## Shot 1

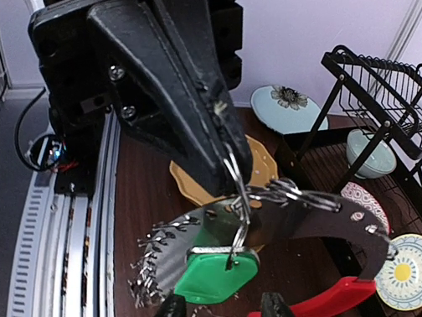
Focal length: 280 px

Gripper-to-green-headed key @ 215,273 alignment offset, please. 0.003 m left / 0.013 m up
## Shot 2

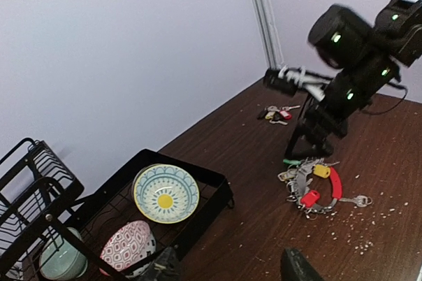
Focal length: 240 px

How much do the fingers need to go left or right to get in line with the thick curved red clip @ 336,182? 0.205 m right
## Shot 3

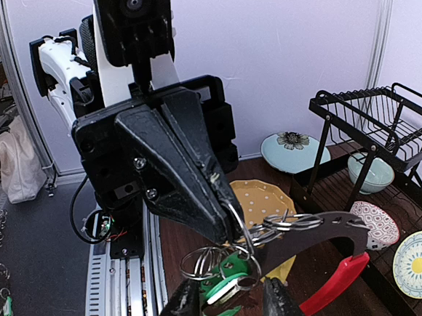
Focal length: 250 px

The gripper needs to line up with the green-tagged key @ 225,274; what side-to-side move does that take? 0.002 m left
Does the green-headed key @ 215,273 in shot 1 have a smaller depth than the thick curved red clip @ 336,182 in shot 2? yes
